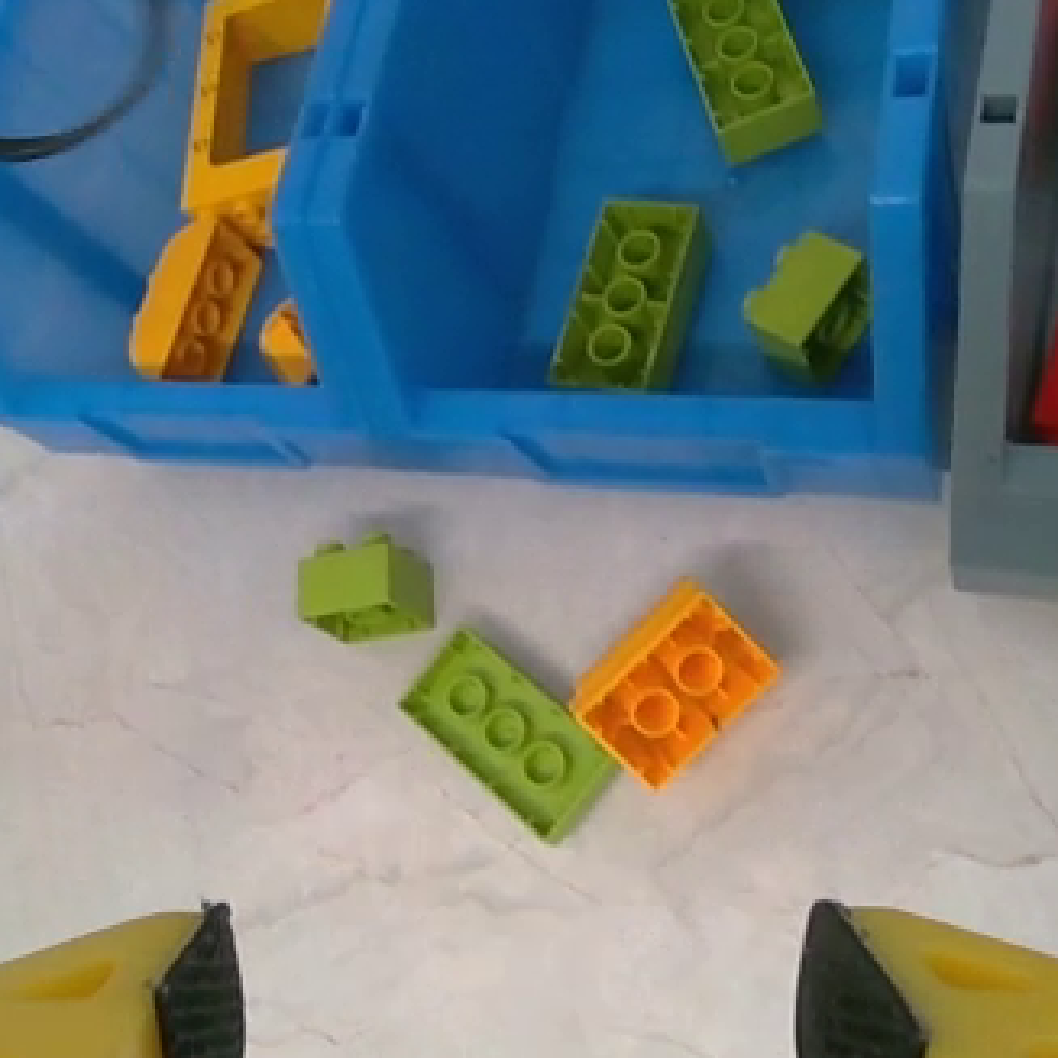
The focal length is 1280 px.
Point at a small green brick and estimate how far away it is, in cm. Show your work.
Pixel: (363, 580)
Edge pixels: (299, 587), (431, 587)
Size in pixels = 431 - 299 = 132 px
True size ≈ 4.1 cm
Depth = focal length · true size / size in pixels = 1280 · 4.1 / 132 = 39.8 cm
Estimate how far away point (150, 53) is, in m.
0.469
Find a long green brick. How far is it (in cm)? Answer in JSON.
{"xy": [512, 729], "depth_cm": 36.6}
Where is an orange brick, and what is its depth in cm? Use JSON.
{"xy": [677, 677], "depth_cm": 33.4}
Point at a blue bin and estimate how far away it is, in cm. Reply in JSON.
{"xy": [448, 415], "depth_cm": 35.5}
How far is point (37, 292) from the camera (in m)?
0.429
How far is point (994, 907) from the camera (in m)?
0.311
